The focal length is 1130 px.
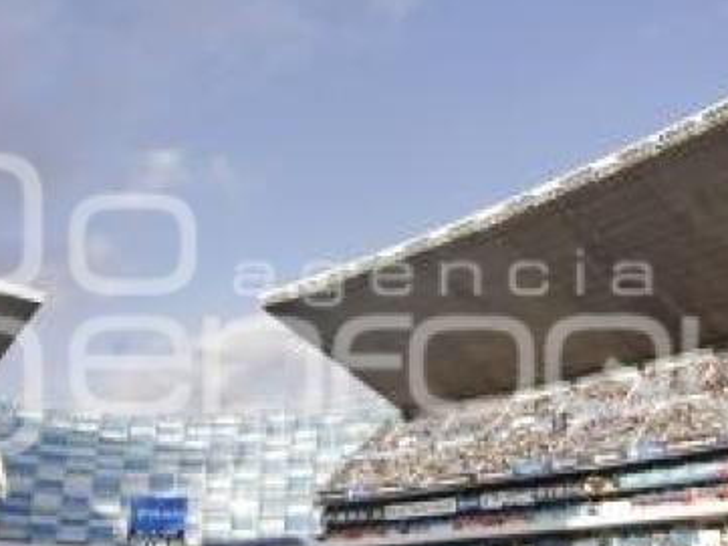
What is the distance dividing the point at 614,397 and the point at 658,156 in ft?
72.2

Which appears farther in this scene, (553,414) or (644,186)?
(553,414)

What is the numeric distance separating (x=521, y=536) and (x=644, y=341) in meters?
14.2

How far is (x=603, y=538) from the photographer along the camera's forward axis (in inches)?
2607

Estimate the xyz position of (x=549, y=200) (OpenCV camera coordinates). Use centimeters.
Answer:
(940, -367, 5834)

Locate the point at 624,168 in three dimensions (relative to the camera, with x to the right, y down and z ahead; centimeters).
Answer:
(1239, -499, 5508)

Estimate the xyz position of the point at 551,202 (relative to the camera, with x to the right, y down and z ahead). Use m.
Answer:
(9.51, -3.57, 58.44)

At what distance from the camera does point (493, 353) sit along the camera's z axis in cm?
7606

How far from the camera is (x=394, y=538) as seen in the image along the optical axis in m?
76.4

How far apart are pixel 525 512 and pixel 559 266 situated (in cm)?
1626

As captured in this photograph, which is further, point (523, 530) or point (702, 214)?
point (523, 530)

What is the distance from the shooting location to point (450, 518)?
2914 inches

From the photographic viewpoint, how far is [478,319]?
236ft

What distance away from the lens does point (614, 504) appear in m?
64.7

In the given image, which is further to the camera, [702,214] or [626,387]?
[626,387]

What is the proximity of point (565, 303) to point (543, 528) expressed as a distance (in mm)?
13531

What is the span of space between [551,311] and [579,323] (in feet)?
7.22

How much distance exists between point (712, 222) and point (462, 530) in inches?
1046

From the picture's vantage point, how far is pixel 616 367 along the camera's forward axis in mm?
74276

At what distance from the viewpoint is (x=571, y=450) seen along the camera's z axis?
223 feet

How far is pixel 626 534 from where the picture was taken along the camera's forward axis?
6523 cm
